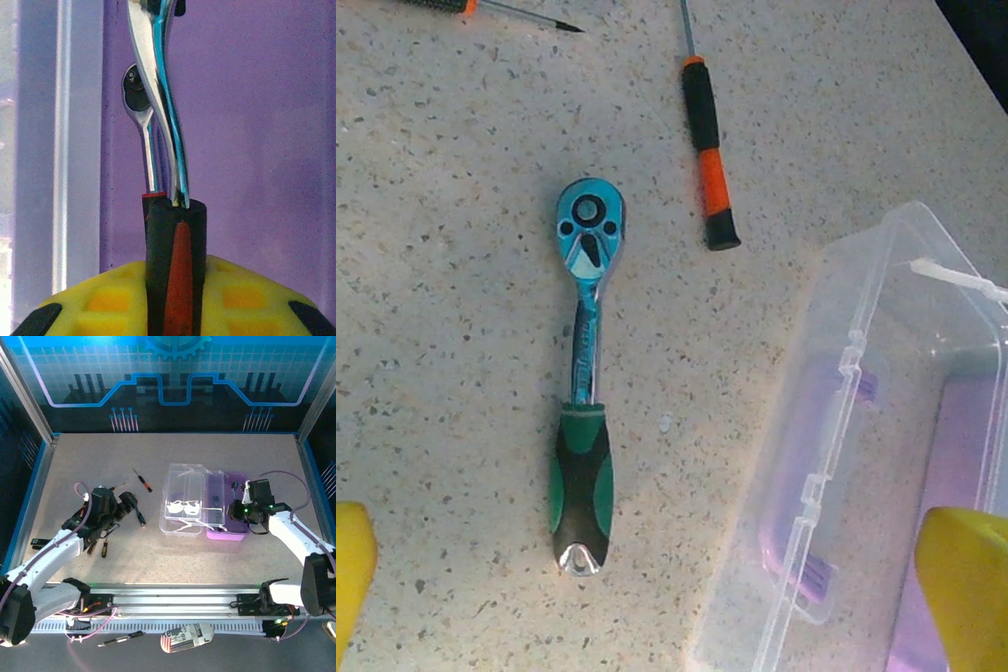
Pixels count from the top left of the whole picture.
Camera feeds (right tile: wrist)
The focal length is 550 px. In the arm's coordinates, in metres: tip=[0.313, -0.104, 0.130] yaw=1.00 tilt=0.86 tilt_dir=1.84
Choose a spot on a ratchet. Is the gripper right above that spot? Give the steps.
Ratchet: at (584, 420)
Spot straight below the gripper: (435, 469)
Error right in the picture ≈ 0.047 m
Error up in the picture ≈ 0.017 m
Picture right, in the arm's axes = (cos(yaw), sin(yaw)) = (cos(1.00), sin(1.00)) = (0.540, 0.841)
Picture up, in the arm's axes = (-sin(yaw), cos(yaw)) = (-0.841, 0.540)
Move = error right · picture right + error up · picture up = 0.047 · (0.540, 0.841) + 0.017 · (-0.841, 0.540) = (0.011, 0.049) m
Target = tip + move = (0.313, -0.104) + (0.011, 0.049) = (0.324, -0.055) m
Length of the move = √(0.011² + 0.049²) = 0.050 m
Lined up (within 0.02 m)? 0.050 ≥ 0.02, so no
